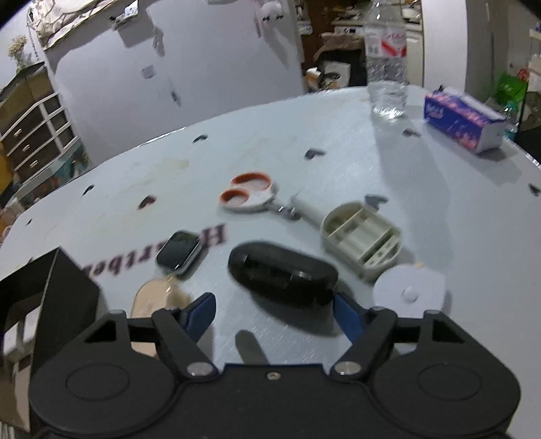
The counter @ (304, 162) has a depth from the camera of 30.1 centimetres.
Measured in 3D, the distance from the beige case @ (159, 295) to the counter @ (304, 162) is 22.7 centimetres.
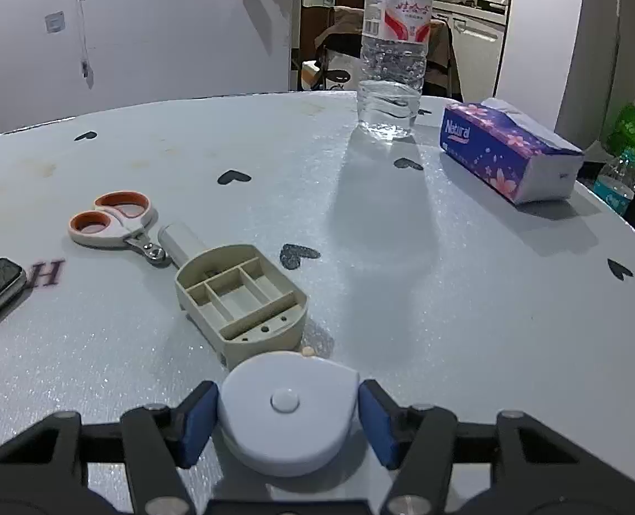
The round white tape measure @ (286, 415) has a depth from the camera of 14.4 centimetres.
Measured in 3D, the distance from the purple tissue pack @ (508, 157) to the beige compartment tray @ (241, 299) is 25.4 centimetres.
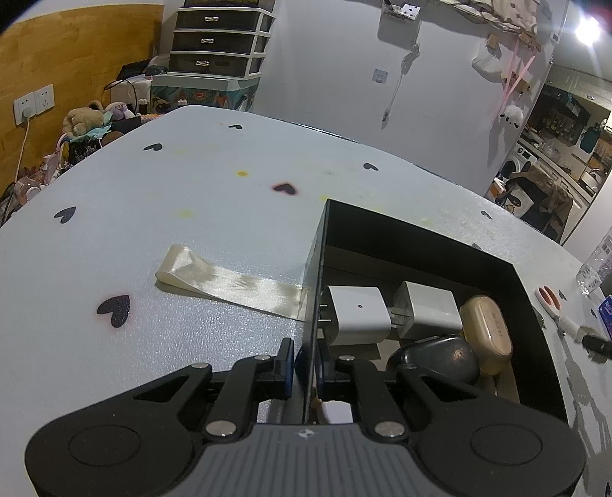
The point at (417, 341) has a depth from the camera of 19.0 centimetres.
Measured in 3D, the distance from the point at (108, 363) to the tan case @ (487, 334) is 28.6 centimetres.
